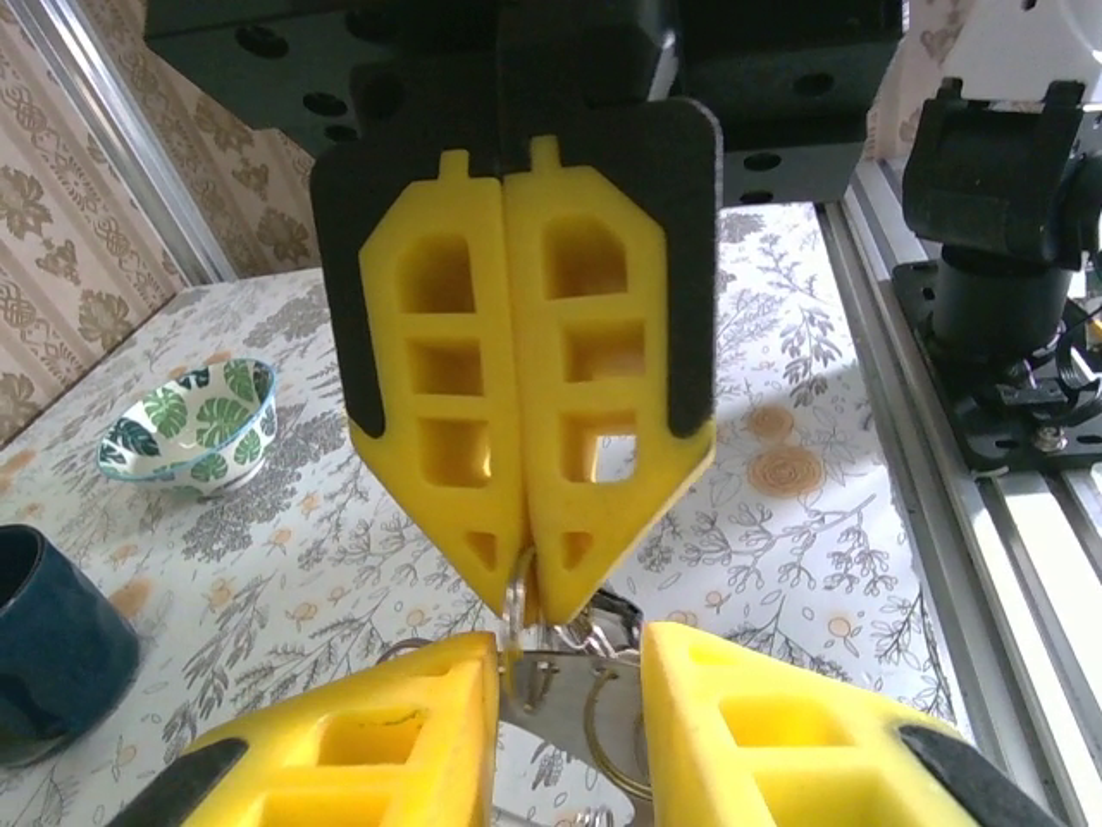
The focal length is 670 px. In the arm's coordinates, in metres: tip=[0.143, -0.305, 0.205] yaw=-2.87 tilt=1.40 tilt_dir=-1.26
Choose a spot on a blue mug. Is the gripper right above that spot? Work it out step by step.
Blue mug: at (71, 646)
Spot straight below the gripper: (580, 684)
Gap right in the picture: about -0.275 m
Gap up in the picture: about 0.136 m
Picture right, in the arm's axes = (cos(yaw), sin(yaw)) = (cos(-2.87), sin(-2.87)) = (-0.963, -0.268)
Picture up, in the arm's axes = (-sin(yaw), cos(yaw)) = (0.268, -0.963)
Move = gap right * picture right + gap up * picture up = -0.275 * (-0.963, -0.268) + 0.136 * (0.268, -0.963) = (0.301, -0.057) m
Target = tip + move = (0.143, -0.305) + (0.301, -0.057) = (0.444, -0.362) m
Length of the move = sqrt(0.301^2 + (-0.057)^2) = 0.306 m
Lined up (within 0.02 m)? 0.306 >= 0.02, so no
